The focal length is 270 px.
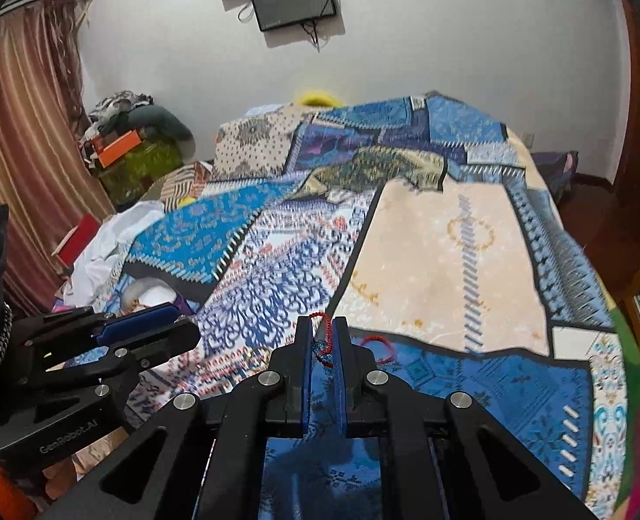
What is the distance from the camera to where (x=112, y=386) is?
0.078 metres

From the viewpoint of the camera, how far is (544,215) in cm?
24.1

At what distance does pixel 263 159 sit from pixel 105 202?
155.6 centimetres

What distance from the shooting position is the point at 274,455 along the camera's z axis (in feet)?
0.351

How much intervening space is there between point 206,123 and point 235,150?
1.149 meters

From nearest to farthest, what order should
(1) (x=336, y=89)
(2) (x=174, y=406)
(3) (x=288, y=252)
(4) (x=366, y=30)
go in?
(2) (x=174, y=406) < (3) (x=288, y=252) < (4) (x=366, y=30) < (1) (x=336, y=89)

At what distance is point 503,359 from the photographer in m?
0.133

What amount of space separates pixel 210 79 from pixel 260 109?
93.5 cm

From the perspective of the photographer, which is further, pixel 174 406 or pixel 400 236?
pixel 400 236

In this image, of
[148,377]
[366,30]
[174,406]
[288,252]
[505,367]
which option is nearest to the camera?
[174,406]

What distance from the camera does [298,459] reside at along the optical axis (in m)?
0.104

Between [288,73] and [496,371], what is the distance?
1522 mm

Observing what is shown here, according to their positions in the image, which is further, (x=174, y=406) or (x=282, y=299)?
(x=282, y=299)

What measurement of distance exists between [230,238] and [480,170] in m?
0.443

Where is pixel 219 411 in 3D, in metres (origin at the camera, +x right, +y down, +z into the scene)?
(-0.029, 0.044, 0.066)

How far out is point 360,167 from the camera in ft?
1.399

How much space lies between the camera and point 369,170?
422 millimetres

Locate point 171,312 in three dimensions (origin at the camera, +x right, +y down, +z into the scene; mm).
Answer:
(-94, 34, 151)

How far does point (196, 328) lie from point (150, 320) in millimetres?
35

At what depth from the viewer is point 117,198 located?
1.411 metres

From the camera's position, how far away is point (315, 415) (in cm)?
12.7

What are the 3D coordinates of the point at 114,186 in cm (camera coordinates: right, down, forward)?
(-132.7, -47.7, 133.4)

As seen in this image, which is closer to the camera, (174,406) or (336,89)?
(174,406)
